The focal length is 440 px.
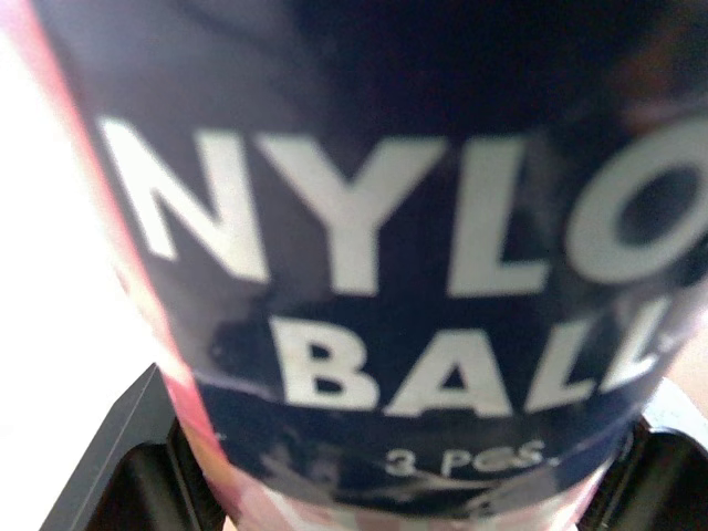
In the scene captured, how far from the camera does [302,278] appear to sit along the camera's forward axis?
1.51 inches

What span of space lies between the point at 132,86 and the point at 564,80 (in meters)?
0.03

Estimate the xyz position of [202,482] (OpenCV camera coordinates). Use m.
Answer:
(-0.023, 0.033, 0.065)

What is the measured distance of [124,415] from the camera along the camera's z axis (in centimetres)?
6.2

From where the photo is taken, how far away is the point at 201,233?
38 mm

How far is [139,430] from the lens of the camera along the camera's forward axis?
60 millimetres

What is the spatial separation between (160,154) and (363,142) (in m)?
0.02

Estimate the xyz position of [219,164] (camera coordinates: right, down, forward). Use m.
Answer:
(-0.011, -0.008, 0.035)

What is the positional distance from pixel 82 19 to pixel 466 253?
34 mm

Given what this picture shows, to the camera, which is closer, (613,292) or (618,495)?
(613,292)

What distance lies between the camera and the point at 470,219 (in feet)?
0.11

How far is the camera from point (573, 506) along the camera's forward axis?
0.203 ft

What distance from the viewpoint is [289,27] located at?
29mm

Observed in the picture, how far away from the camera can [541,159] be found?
3.2 centimetres

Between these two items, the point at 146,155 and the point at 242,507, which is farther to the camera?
the point at 242,507

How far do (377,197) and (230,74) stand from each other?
1.4 cm

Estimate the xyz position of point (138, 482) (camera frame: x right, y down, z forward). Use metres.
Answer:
(-0.030, 0.030, 0.059)

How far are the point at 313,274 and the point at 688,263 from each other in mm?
35

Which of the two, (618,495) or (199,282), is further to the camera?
(618,495)

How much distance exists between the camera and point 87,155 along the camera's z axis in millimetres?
39
